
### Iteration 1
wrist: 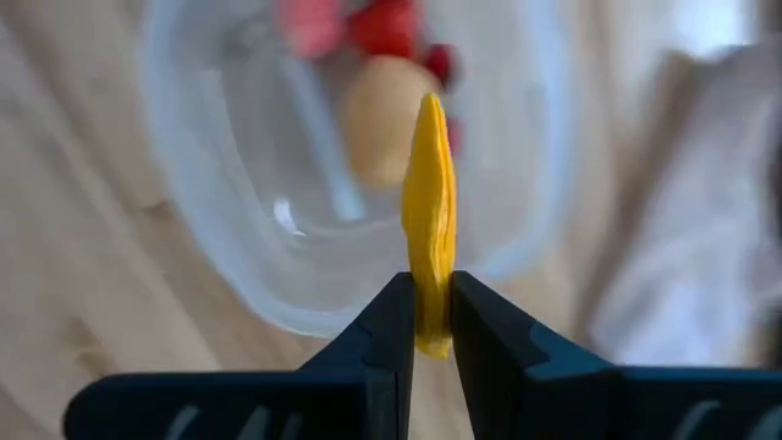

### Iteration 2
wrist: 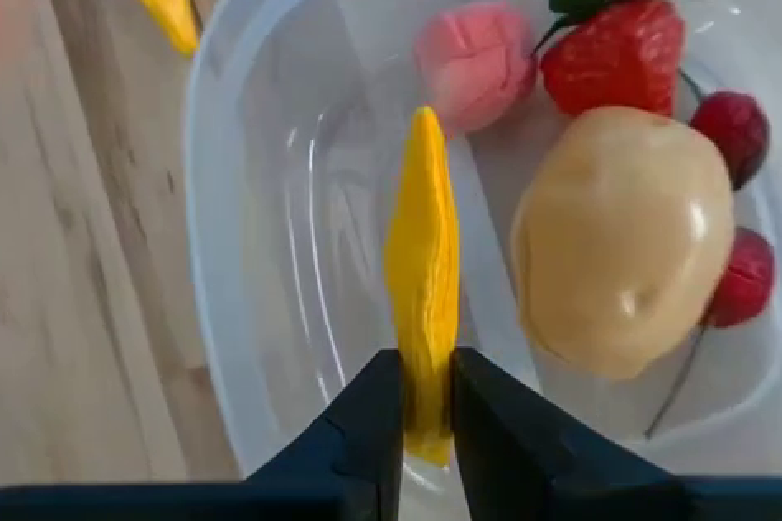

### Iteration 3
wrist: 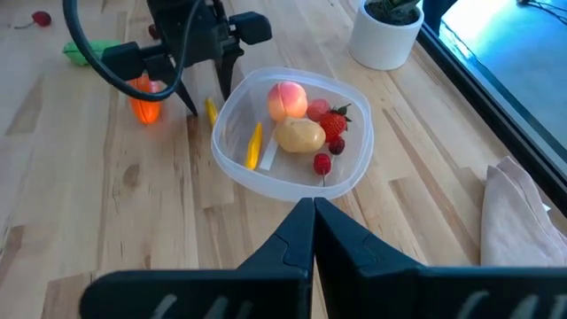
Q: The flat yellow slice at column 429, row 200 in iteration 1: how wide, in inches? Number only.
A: 0.6
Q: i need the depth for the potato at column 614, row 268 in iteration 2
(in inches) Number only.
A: 4.1
